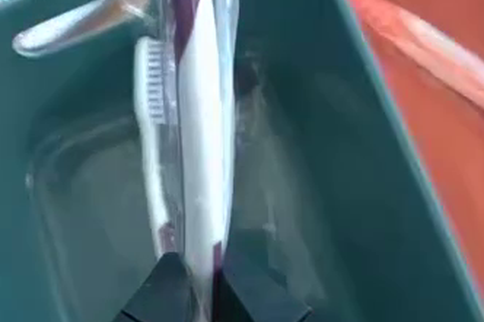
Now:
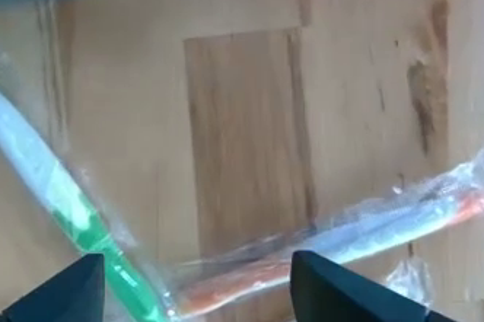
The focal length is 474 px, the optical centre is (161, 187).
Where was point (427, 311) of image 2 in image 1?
on the gripper
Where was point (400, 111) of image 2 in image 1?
out of view
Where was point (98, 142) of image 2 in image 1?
out of view
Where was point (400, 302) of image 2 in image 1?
on the gripper
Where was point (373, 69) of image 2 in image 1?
out of view
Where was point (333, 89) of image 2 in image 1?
out of view
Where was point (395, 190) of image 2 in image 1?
out of view
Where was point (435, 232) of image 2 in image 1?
out of view
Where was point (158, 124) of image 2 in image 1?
out of view
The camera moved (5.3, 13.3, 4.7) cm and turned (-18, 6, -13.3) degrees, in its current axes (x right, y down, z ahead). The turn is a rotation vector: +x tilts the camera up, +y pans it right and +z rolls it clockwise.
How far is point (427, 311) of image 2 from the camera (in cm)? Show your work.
Match in image 1: it moves with the camera, so can't triangulate
Estimated depth ≈ 7.5 cm
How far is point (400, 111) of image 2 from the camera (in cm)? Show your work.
Match in image 1: out of view, so can't triangulate
Estimated depth ≈ 15.9 cm
